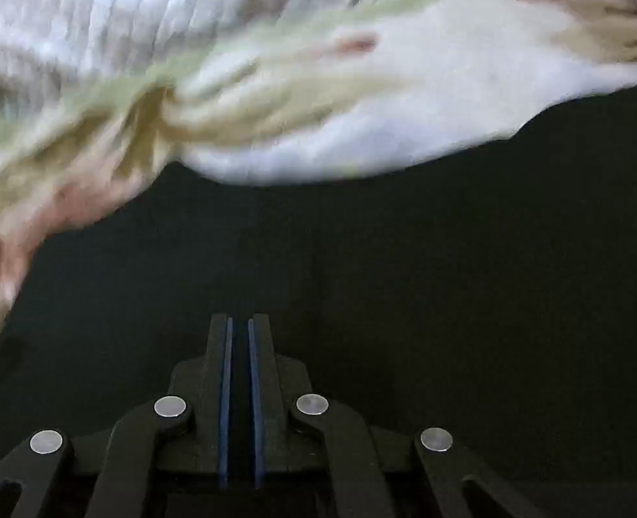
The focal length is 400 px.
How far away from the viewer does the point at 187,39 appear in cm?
40.0

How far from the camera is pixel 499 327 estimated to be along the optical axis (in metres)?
0.12

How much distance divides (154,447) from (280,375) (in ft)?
0.13

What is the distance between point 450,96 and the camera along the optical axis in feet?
0.71

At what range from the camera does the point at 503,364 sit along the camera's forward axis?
0.366ft

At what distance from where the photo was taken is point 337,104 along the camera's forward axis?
0.769 feet

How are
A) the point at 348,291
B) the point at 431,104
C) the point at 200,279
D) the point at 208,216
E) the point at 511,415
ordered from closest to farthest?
the point at 511,415, the point at 348,291, the point at 200,279, the point at 208,216, the point at 431,104

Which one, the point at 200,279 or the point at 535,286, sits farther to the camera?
the point at 200,279

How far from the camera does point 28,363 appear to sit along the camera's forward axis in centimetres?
16.5

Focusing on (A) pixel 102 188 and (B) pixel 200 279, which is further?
(A) pixel 102 188

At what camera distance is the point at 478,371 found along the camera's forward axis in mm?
113

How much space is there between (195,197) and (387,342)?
13.3 centimetres

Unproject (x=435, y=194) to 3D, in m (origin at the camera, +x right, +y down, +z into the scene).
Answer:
(0.049, -0.025, 0.159)

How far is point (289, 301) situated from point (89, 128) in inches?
14.03

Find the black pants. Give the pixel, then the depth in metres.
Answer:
[466,285], 0.131 metres

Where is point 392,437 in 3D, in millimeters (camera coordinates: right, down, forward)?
(18, 39, 81)

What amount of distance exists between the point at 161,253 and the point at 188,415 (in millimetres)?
131

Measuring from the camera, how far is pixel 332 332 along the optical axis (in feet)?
0.45
